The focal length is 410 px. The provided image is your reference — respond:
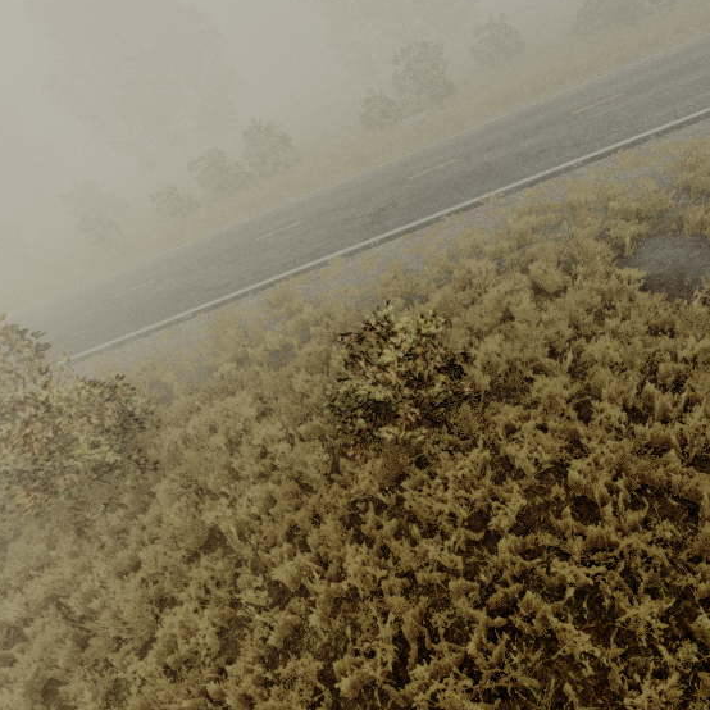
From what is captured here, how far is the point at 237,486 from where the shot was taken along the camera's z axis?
647 centimetres

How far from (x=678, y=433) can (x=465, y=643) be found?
10.8ft

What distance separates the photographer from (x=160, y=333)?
11669mm

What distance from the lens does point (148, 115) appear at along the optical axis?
101 feet

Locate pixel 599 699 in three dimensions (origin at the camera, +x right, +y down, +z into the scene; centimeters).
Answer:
(205, 289, 365)

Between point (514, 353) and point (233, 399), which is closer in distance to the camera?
point (514, 353)

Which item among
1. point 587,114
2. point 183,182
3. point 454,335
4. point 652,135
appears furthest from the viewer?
point 183,182

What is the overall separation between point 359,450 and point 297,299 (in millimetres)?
5105

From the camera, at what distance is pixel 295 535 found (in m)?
5.69

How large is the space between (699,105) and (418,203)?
786 cm

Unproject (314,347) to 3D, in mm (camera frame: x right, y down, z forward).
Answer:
(-843, -158, 8349)

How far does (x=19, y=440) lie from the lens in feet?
17.8

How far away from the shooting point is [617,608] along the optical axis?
3.89 m

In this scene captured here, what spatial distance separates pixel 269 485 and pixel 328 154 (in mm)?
19715

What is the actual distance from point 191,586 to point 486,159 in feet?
45.3

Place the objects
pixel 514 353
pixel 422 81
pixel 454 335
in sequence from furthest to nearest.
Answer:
pixel 422 81 → pixel 454 335 → pixel 514 353

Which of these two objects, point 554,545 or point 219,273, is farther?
point 219,273

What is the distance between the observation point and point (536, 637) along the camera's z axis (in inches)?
161

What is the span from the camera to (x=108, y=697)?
4842mm

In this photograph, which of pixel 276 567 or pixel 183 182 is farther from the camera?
pixel 183 182

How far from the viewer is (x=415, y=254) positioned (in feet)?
34.2

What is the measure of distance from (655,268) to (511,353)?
12.1 ft
